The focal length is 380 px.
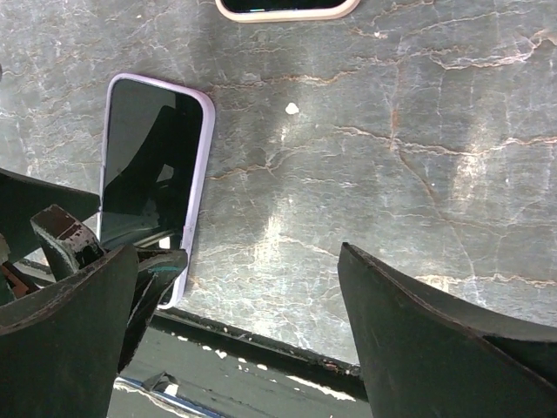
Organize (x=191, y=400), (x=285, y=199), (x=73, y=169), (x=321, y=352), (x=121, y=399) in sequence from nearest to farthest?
(x=285, y=199) → (x=321, y=352) → (x=73, y=169) → (x=191, y=400) → (x=121, y=399)

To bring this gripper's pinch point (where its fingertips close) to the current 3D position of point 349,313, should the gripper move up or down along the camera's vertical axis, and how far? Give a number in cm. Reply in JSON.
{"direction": "down", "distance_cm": 2.0}

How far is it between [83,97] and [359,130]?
0.621 feet

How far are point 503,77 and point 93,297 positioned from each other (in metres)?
0.189

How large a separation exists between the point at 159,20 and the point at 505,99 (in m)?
0.189

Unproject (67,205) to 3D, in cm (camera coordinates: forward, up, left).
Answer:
(22.8, 0.3, 13.6)

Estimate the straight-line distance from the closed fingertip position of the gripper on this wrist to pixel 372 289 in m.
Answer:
0.057

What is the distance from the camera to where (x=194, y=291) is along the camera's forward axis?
0.265 meters

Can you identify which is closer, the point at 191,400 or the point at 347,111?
the point at 347,111

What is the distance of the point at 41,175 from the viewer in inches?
11.21

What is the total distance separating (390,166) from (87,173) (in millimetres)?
212

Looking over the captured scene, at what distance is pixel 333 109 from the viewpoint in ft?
0.663

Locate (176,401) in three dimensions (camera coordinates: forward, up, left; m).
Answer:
(0.295, -0.155, 0.083)

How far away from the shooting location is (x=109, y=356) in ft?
0.367

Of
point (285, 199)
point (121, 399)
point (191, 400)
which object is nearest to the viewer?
point (285, 199)

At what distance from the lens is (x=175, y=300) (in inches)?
10.69

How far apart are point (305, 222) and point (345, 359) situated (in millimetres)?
92

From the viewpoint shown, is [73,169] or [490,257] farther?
[73,169]

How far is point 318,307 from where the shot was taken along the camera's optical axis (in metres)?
0.237

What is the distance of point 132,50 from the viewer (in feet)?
0.753

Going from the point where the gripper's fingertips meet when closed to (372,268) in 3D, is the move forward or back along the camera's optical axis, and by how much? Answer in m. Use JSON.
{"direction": "back", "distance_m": 0.032}

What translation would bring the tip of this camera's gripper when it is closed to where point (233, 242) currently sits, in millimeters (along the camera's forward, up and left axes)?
(95, -4, 13)

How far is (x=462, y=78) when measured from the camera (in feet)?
0.593

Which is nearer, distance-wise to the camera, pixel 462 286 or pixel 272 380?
pixel 462 286

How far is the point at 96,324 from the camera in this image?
0.335 feet

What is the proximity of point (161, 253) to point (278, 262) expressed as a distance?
0.073m

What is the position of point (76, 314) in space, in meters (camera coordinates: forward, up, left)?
(0.089, -0.027, 0.051)
